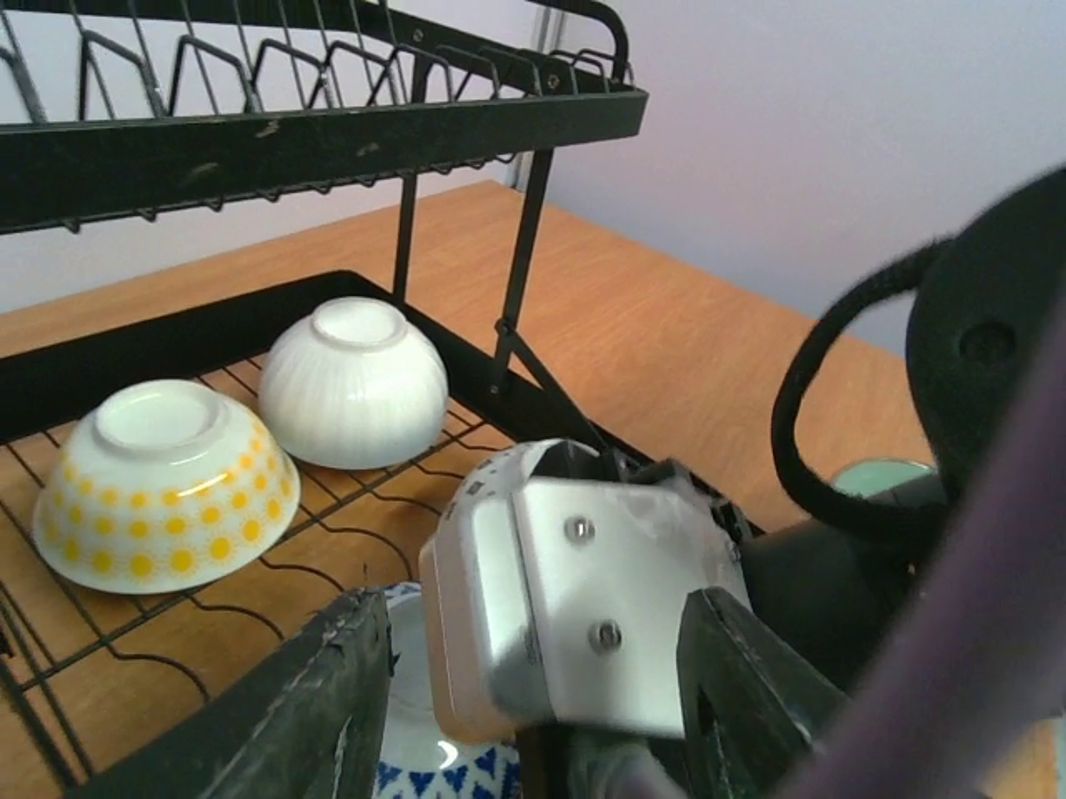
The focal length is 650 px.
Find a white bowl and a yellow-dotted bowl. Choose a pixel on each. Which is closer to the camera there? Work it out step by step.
White bowl: at (353, 383), depth ~ 36.7 cm
Yellow-dotted bowl: at (164, 483), depth ~ 28.7 cm
Compare the depths: 28.7 < 36.7
Closer: yellow-dotted bowl
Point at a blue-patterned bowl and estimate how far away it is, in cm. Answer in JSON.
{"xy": [430, 773], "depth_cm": 21.5}
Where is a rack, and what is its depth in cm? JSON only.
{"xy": [317, 125], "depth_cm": 16.8}
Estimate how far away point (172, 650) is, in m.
0.283
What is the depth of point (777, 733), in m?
0.062
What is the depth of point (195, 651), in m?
0.285
